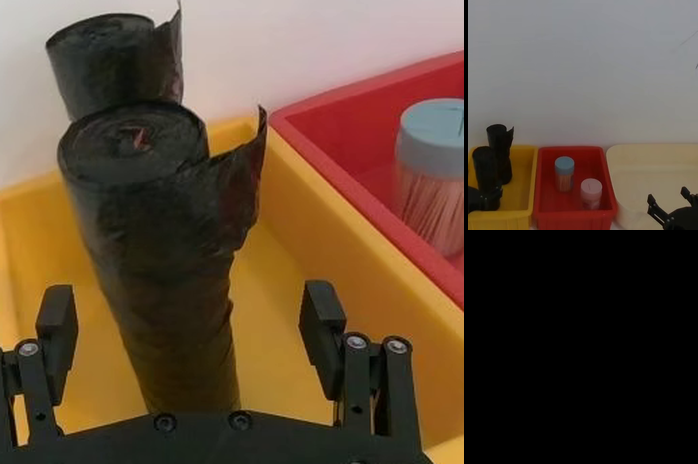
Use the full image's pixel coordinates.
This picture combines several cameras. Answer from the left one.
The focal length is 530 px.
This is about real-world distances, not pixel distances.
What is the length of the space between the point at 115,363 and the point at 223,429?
19.2cm

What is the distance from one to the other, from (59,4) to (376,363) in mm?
228

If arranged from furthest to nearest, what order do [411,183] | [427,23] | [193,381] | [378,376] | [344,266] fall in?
[427,23]
[411,183]
[344,266]
[193,381]
[378,376]

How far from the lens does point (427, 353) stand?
234 millimetres

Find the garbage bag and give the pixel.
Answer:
(169, 262)

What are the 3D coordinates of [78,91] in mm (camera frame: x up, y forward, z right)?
(61, 227, -67)

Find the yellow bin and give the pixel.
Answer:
(15, 240)

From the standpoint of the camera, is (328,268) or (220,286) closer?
(220,286)

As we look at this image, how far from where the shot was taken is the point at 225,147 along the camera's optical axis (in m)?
0.352

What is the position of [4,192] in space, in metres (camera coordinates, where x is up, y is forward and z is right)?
(0.024, 0.310, -0.138)

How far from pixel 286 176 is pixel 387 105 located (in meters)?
0.109

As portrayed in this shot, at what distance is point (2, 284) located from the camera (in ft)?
0.839

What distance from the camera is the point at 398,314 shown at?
0.246 m

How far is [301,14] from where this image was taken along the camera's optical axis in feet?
1.103

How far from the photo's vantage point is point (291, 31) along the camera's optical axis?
1.113 feet

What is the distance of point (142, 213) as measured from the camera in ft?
0.479

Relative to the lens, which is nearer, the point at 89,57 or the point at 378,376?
the point at 378,376

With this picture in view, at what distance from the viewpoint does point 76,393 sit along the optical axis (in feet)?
0.913

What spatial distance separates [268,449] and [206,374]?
0.330ft
